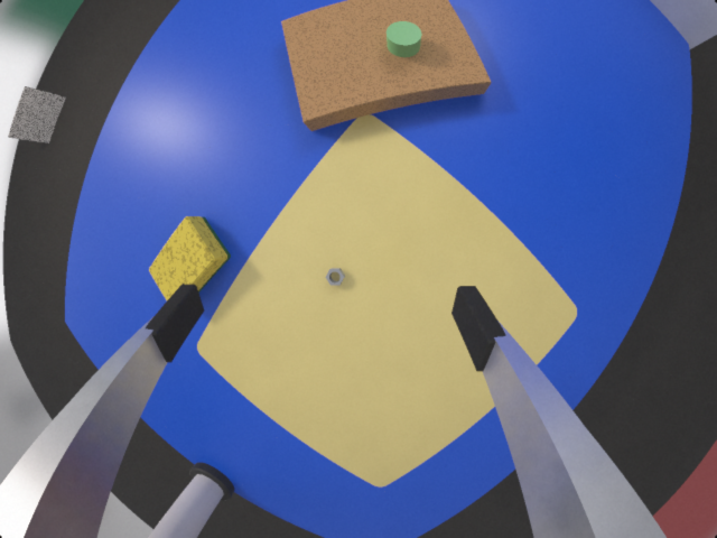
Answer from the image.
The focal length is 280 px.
Q1. What depth would a depth sensor at the camera report for the sponge near (189, 257)? Use a full sentence.
A1. Along the camera's viewing axis, the sponge near (189, 257) is 10.3 inches out.

Q2. Checking: how far is the nut near (333, 281) from my camera right now? Use a full sentence.
A2. The camera is separated from the nut near (333, 281) by 10.7 inches.

Q3. What's the z-distance of the box near (364, 66) from the camera? Use a full sentence.
A3. From the lens, the box near (364, 66) is about 8.6 inches away.

Q4. Which is more close to camera, the surface at (269, 189) or the cap near (403, 38)? Use a full sentence.
A4. Of the cap near (403, 38) and the surface at (269, 189), the one nearer the lens is the cap near (403, 38).

